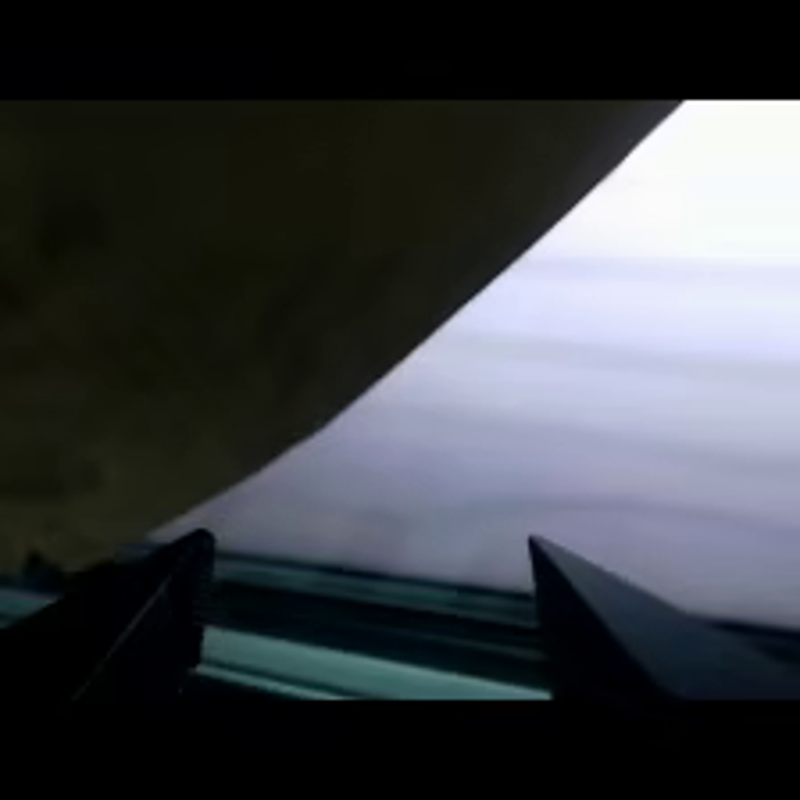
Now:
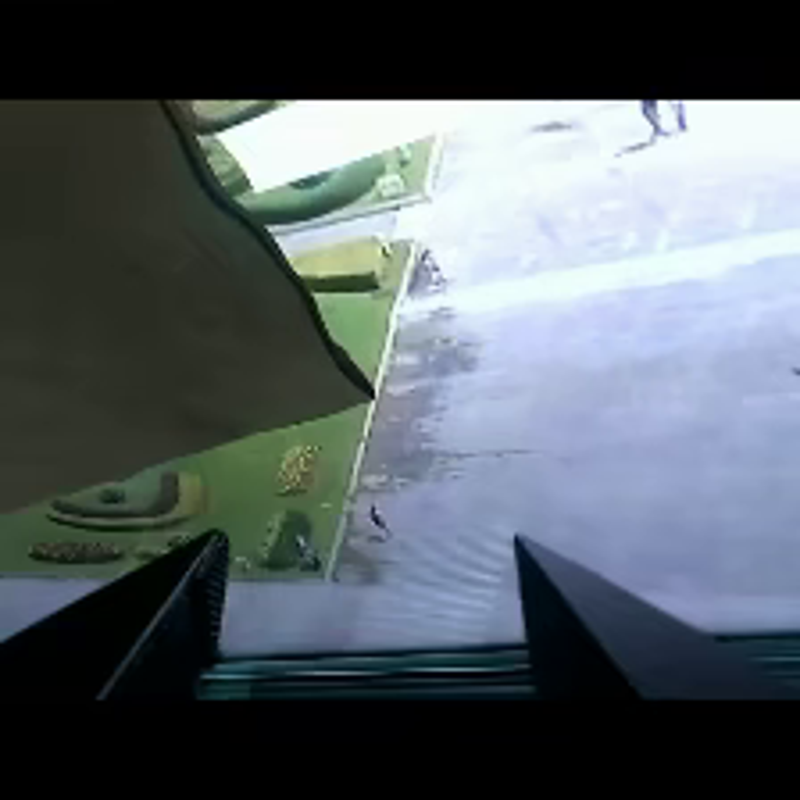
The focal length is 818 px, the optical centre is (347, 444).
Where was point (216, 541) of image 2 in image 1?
on the gripper
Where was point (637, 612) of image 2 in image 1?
on the gripper
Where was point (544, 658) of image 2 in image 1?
on the gripper
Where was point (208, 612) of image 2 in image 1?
on the gripper
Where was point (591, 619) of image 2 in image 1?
on the gripper
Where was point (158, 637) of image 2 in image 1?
on the gripper
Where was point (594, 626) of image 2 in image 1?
on the gripper
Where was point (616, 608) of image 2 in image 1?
on the gripper
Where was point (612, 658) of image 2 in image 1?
on the gripper
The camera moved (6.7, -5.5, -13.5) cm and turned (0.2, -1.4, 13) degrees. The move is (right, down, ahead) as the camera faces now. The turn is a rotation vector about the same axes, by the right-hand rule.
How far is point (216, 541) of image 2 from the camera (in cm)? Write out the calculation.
Same point in image 1: it moves with the camera, so can't triangulate
Depth ≈ 16.1 cm
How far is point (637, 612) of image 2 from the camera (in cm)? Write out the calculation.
Same point in image 1: it moves with the camera, so can't triangulate
Depth ≈ 12.7 cm
